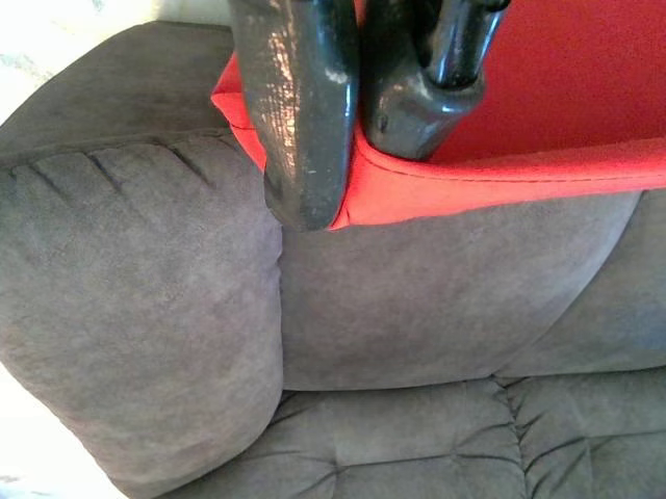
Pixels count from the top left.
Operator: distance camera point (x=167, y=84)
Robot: Somewhere near 45.2 centimetres.
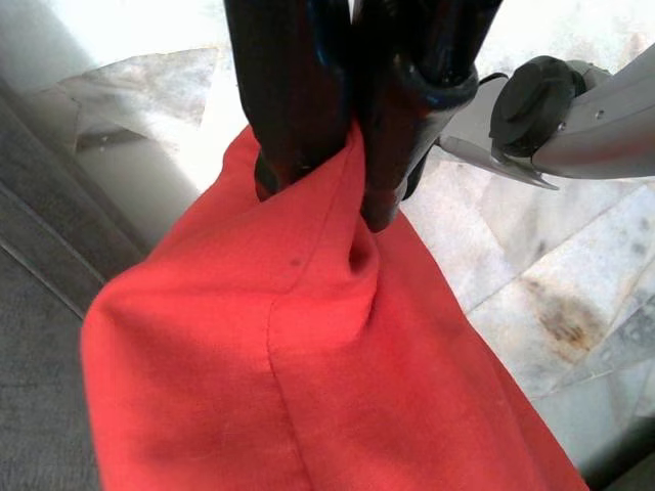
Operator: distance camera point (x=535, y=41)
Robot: Somewhere near 68.8 centimetres.
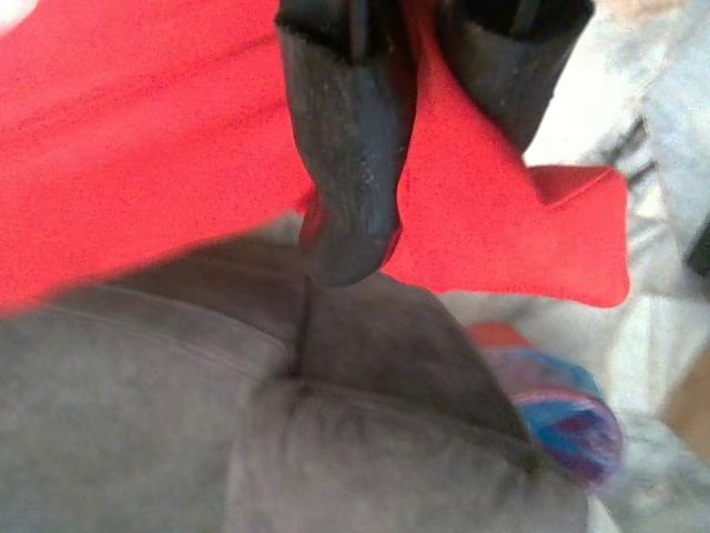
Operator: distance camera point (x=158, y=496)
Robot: Somewhere near 38.9 centimetres.
